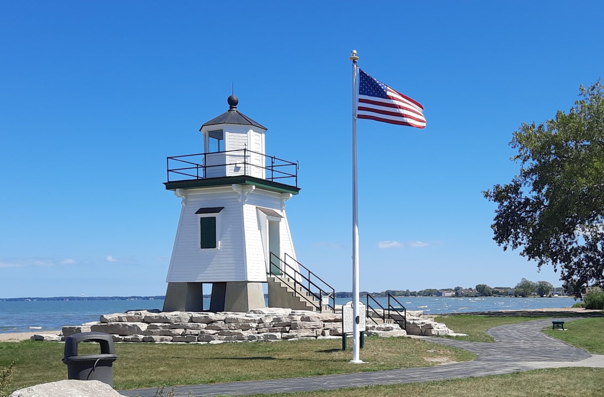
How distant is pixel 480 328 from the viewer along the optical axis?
27.6 meters

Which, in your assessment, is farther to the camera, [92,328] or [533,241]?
[533,241]

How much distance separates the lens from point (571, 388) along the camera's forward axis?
40.7 feet

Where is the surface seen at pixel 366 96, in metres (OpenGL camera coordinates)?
(1.60, 2.53, -16.81)

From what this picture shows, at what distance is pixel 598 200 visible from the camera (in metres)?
35.4

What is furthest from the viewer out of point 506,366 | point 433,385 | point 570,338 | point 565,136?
point 565,136

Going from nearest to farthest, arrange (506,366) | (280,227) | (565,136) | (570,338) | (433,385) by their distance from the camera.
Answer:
(433,385), (506,366), (570,338), (280,227), (565,136)

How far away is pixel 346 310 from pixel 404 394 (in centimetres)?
540

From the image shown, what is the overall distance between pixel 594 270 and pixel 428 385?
30965 mm

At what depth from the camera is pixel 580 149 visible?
37094 mm

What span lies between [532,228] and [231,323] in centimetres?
2390

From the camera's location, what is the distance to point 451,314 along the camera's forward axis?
138 feet

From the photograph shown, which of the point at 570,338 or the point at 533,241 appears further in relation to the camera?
the point at 533,241

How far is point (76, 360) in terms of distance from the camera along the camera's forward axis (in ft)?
30.7

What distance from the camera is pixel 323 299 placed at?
25.5 m

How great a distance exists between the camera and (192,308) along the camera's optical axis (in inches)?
1030

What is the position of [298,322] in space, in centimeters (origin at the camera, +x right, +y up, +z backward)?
(-12, -387, -2109)

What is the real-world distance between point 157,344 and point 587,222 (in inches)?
1066

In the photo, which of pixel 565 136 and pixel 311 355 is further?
pixel 565 136

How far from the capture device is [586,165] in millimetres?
34875

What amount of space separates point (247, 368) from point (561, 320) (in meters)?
18.8

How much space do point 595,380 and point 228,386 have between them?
7212mm

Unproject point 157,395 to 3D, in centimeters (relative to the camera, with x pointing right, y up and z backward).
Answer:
(-232, -317, -1087)
